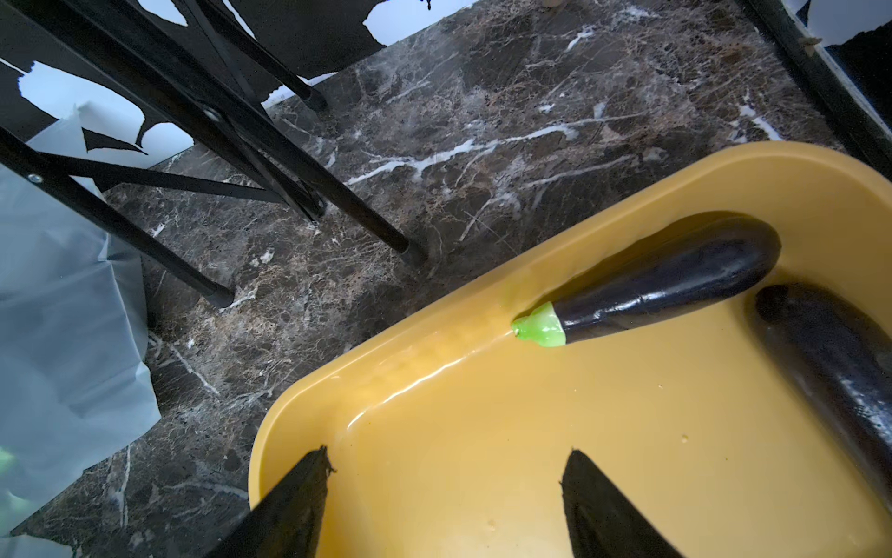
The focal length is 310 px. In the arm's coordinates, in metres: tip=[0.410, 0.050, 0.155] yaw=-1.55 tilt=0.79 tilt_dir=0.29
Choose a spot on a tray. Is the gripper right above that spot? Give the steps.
Tray: pixel (482, 458)
Where the gripper would land: (492, 421)
Offset right in the image: about -0.008 m
Offset up in the image: about -0.023 m
Image right, in the arm's axes = (cos(yaw), sin(yaw)) = (cos(-1.55), sin(-1.55)) = (0.021, -1.000)
Image up, in the arm's axes = (-sin(yaw), cos(yaw)) = (1.000, 0.021)
Move = offset right * image right + offset up * image up = -0.008 * (0.021, -1.000) + (-0.023) * (1.000, 0.021) = (-0.023, 0.008) m
Goal = tip + move = (0.410, 0.050) + (-0.023, 0.008) = (0.387, 0.058) m
Length of the move = sqrt((-0.023)^2 + 0.008^2) = 0.024 m
Lined up (within 0.02 m)? 0.024 >= 0.02, so no
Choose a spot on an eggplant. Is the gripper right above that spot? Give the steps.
Eggplant: pixel (675, 285)
Where the gripper would land: (492, 421)
Offset right in the image: about 0.114 m
Offset up in the image: about 0.076 m
Image right, in the arm's axes = (cos(yaw), sin(yaw)) = (cos(-1.55), sin(-1.55)) = (0.021, -1.000)
Image up, in the arm's axes = (-sin(yaw), cos(yaw)) = (1.000, 0.021)
Move = offset right * image right + offset up * image up = 0.114 * (0.021, -1.000) + 0.076 * (1.000, 0.021) = (0.078, -0.112) m
Goal = tip + move = (0.410, 0.050) + (0.078, -0.112) = (0.488, -0.062) m
Length of the move = sqrt(0.078^2 + (-0.112)^2) = 0.136 m
Lined up (within 0.02 m)? 0.136 >= 0.02, so no
